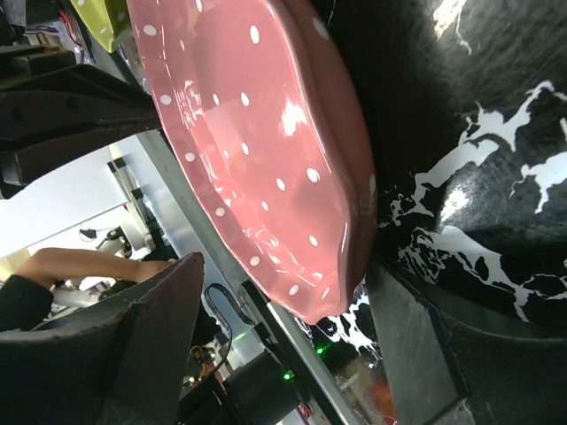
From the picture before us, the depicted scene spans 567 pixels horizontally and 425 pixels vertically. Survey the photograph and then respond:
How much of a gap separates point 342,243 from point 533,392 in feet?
0.199

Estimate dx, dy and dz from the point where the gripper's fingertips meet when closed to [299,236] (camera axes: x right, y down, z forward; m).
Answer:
(0.008, -0.009, 0.021)

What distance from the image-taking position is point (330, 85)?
0.309ft

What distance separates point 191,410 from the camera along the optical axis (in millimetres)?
289

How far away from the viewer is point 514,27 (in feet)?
0.225

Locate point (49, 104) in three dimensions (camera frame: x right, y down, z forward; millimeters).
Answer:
(-133, -63, 191)

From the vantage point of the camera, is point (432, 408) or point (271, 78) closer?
point (432, 408)

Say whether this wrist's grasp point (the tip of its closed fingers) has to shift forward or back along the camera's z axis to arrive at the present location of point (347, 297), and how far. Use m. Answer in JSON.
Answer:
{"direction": "back", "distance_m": 0.026}

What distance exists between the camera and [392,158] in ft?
0.371

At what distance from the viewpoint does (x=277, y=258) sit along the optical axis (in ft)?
0.644

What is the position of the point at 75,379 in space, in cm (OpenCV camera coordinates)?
(-3.8, 2.9, 6.1)

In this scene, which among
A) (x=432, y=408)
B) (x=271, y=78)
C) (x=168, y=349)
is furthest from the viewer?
(x=271, y=78)

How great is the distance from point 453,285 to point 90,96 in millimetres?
224

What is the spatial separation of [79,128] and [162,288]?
16.4 cm

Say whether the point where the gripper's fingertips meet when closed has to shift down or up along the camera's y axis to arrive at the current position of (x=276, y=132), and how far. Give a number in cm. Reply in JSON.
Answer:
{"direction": "up", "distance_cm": 5.4}

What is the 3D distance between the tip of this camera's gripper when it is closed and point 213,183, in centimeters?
9.8

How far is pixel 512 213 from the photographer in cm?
8.7

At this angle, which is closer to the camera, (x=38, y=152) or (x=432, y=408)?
(x=432, y=408)

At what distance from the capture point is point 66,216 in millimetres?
2609

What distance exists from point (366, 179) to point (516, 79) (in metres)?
0.043

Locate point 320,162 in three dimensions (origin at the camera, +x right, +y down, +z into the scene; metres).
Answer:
(0.012, -0.020, 0.127)

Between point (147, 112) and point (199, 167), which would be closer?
point (199, 167)

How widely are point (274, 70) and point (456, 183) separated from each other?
7.3 cm

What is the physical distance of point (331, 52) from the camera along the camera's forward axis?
95 millimetres

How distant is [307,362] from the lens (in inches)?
12.58

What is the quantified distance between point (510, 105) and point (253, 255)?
155 millimetres

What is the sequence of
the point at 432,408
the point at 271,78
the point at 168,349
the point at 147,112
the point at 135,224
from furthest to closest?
1. the point at 135,224
2. the point at 147,112
3. the point at 271,78
4. the point at 168,349
5. the point at 432,408
